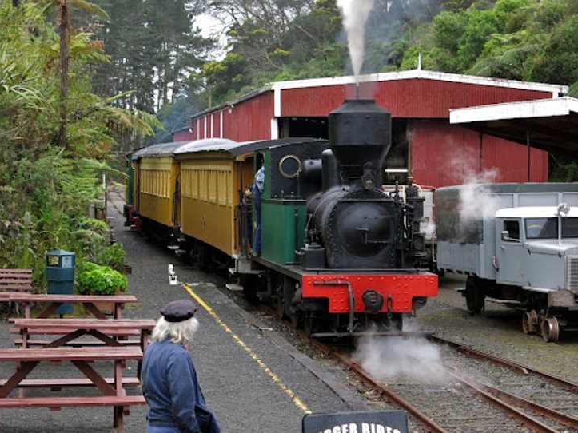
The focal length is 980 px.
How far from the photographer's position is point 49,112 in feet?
57.3

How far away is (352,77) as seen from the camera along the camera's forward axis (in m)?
14.8

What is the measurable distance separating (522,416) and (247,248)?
25.7 ft

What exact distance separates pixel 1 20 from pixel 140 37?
5516 centimetres

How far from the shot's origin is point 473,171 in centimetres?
2733

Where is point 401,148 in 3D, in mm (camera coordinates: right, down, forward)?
(3174, -1925, 27579)

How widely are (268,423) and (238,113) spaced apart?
2616 cm

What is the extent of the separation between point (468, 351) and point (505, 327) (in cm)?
302

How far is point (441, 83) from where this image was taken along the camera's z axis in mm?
26205

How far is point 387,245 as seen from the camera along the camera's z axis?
41.9ft

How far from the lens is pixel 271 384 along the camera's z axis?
10.0 meters

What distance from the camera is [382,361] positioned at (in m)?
12.4

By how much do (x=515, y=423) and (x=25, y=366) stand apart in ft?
15.2

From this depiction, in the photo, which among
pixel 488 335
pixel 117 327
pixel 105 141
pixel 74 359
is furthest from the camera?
pixel 105 141

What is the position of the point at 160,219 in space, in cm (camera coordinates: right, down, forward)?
(-375, 8, 2837)

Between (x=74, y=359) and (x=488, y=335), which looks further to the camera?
(x=488, y=335)

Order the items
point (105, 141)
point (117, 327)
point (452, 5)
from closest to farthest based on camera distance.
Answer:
point (117, 327), point (105, 141), point (452, 5)

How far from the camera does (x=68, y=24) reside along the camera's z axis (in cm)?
1811

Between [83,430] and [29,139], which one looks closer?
[83,430]

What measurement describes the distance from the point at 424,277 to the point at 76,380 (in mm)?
5281

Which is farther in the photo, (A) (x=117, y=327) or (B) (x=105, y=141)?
(B) (x=105, y=141)

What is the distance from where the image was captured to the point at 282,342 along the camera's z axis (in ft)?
42.9

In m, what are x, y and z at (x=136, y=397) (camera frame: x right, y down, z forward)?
(-1.20, 1.42, 7.64)
